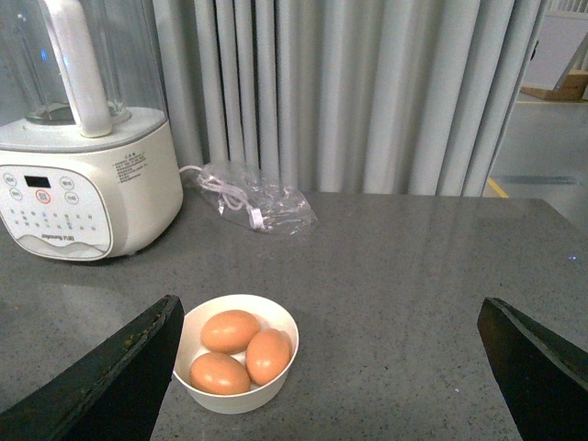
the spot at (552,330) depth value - 41.1 centimetres
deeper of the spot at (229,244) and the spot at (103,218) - the spot at (229,244)
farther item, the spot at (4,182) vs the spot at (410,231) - the spot at (410,231)
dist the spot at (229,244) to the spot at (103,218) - 17.9 centimetres
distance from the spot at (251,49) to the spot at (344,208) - 31.7 centimetres
